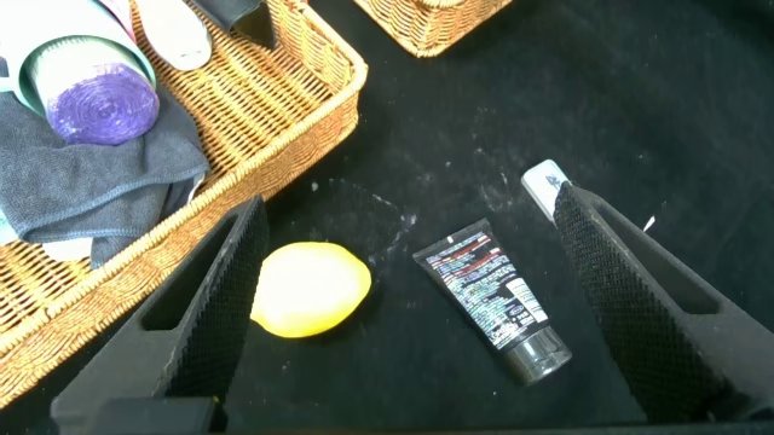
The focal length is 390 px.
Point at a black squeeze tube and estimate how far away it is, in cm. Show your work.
Location: (466, 261)
Endpoints: (448, 236), (538, 378)
Size in pixels = √((538 - 448)² + (378 - 236)²) = 168 px
Physical size ≈ 12.8 cm
Depth = focal length · physical size / size in pixels = 390 · 12.8 / 168 = 29.7 cm
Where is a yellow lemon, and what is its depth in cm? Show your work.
Location: (316, 277)
Endpoints: (302, 336), (323, 243)
Size in pixels = √((323 - 302)² + (336 - 243)²) = 95 px
Physical size ≈ 6.4 cm
Depth = focal length · physical size / size in pixels = 390 · 6.4 / 95 = 26.3 cm
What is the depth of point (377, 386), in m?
0.292
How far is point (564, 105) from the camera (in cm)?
41.4
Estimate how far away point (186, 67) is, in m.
0.348
